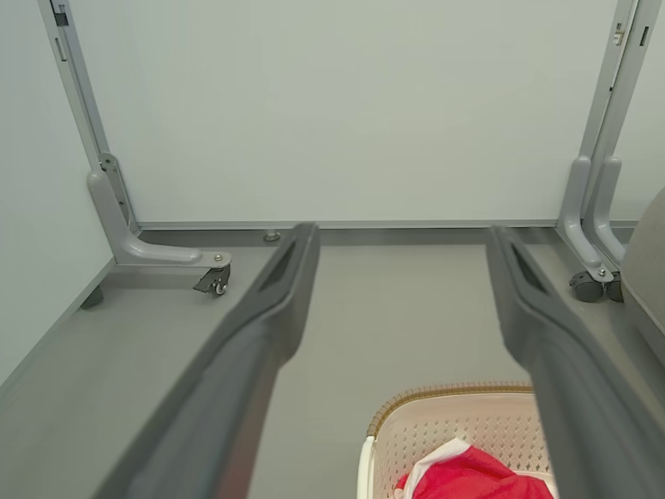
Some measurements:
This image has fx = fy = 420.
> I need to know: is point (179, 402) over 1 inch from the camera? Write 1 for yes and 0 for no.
1
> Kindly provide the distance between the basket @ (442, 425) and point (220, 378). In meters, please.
That's roughly 0.497 meters.
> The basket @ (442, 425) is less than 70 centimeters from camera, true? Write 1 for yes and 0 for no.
1
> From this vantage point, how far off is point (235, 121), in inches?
That's 31.9 inches.
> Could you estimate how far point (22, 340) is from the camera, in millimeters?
Depth: 644 millimeters.
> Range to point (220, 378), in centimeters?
It's 7.0 centimeters away.
